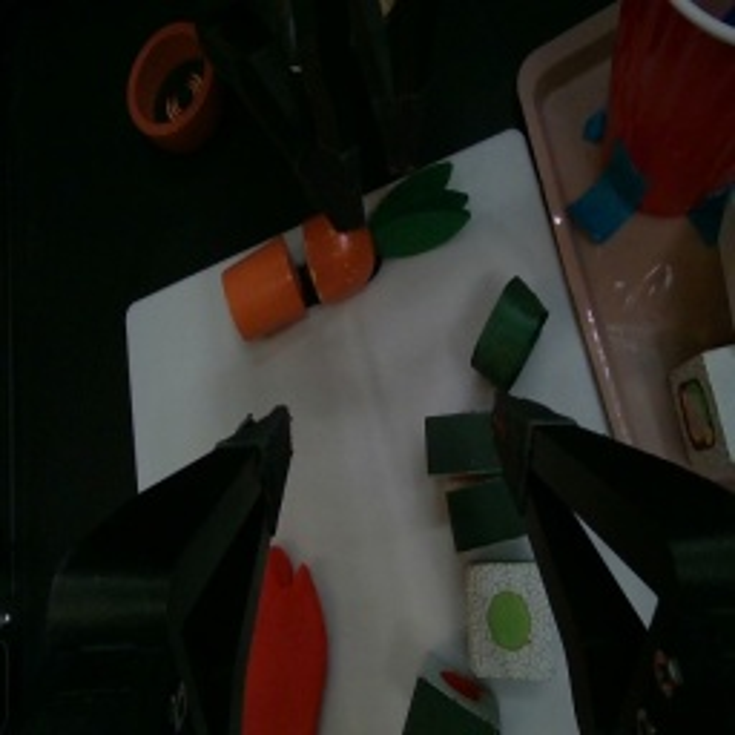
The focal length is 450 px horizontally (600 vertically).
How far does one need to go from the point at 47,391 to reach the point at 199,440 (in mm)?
126

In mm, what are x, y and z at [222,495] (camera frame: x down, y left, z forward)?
(20, 30, 92)

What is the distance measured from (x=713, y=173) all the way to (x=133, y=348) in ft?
1.082

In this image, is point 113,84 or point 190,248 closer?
point 190,248

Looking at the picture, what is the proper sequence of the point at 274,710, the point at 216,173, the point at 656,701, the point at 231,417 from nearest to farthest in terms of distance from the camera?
the point at 656,701 → the point at 274,710 → the point at 231,417 → the point at 216,173

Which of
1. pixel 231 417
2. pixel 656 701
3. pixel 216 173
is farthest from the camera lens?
pixel 216 173

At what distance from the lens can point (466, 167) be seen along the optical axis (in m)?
0.269

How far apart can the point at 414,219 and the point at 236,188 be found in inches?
5.26

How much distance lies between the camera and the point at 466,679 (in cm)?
20.9

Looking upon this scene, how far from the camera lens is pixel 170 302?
0.297 m

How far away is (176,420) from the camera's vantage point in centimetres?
28.0

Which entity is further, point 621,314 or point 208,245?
point 208,245

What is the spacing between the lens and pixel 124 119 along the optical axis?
343 millimetres

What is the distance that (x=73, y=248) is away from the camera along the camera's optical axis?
329mm

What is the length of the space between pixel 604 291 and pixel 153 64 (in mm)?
312

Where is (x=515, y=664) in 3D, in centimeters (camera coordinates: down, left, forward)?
(9.8, -6.3, 19.6)

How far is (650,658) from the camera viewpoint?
79 millimetres

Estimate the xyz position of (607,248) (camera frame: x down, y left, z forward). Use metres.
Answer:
(-0.048, -0.128, 0.243)

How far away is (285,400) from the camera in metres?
0.266

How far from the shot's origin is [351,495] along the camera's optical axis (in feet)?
0.810

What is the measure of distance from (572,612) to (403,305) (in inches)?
6.84

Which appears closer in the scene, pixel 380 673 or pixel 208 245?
pixel 380 673

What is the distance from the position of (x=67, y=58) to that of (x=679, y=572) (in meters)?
0.478
